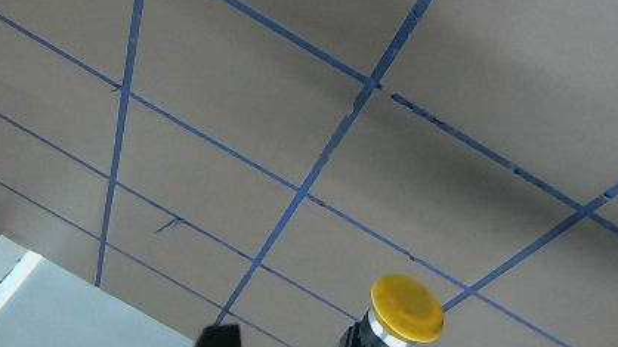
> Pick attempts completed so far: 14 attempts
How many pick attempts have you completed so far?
14 attempts
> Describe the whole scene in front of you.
You are looking at a greyish flat surface crossed by blue lines, seen at a tilt. An object with a round yellow top stands near the bottom edge, with dark shapes beside it. A pale, light-coloured area fills the lower left corner.
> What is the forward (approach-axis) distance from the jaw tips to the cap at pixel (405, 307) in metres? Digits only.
0.266
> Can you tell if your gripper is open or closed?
No, too little of it is visible.
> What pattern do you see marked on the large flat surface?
Blue lines cross one another to form a grid on the surface.
